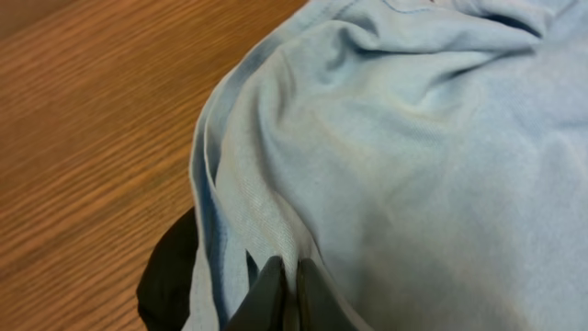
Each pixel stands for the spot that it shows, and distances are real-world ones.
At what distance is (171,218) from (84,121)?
8.5 cm

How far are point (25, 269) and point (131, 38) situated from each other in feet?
0.466

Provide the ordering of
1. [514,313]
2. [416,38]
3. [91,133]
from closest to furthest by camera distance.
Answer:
[514,313], [416,38], [91,133]

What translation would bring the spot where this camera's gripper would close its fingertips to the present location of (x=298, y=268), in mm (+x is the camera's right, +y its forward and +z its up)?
(2, -10, 5)

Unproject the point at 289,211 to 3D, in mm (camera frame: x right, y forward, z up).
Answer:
(-1, 118, -18)

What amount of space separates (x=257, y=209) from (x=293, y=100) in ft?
0.187

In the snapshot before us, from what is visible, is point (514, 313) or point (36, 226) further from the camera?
point (36, 226)

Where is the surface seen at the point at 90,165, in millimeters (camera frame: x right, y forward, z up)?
(-105, 155, -1)

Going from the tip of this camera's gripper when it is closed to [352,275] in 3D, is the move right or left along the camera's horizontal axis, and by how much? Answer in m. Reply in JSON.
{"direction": "right", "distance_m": 0.024}

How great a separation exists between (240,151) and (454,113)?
0.094 meters

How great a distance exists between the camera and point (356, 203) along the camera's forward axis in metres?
0.122

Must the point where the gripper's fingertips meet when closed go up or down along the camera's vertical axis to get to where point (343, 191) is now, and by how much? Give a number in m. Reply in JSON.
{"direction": "up", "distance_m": 0.024}

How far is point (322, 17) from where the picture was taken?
152mm

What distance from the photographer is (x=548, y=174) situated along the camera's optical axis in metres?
0.118

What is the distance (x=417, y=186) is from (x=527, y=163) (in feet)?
0.148

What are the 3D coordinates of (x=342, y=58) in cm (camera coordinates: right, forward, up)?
(2.5, 14.7, 5.2)

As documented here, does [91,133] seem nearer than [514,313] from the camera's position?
No

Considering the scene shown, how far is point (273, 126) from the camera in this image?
5.20 inches

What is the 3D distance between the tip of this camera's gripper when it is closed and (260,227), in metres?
0.021

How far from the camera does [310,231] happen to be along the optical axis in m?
0.120

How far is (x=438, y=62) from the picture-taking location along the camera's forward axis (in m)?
0.137

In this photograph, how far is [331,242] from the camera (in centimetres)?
11.9

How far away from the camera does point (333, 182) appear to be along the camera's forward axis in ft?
0.408

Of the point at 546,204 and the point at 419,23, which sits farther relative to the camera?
the point at 419,23

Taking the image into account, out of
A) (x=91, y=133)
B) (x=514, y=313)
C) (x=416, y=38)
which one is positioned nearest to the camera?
(x=514, y=313)

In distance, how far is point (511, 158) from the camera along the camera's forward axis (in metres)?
0.121

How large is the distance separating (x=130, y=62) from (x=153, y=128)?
54mm
